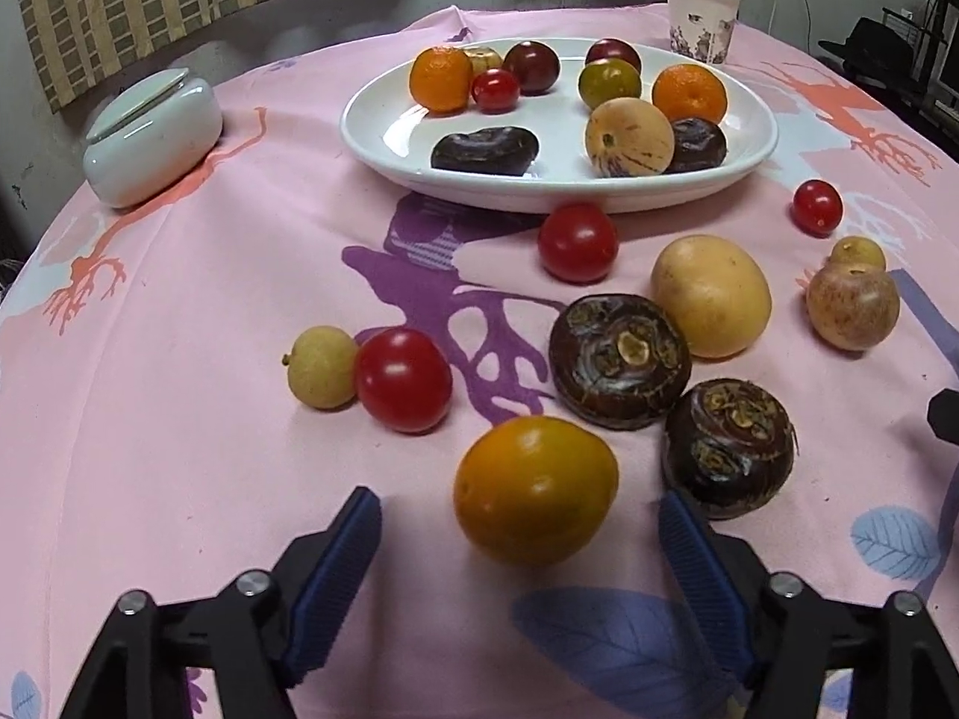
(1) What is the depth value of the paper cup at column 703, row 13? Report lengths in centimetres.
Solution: Around 28.0 centimeters.
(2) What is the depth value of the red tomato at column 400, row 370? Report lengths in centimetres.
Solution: Around 12.8 centimeters.
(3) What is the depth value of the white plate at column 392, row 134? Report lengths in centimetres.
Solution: Around 24.5 centimeters.
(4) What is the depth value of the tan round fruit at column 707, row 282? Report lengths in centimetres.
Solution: Around 13.7 centimeters.
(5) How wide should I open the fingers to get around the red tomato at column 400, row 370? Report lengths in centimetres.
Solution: Around 2.9 centimeters.
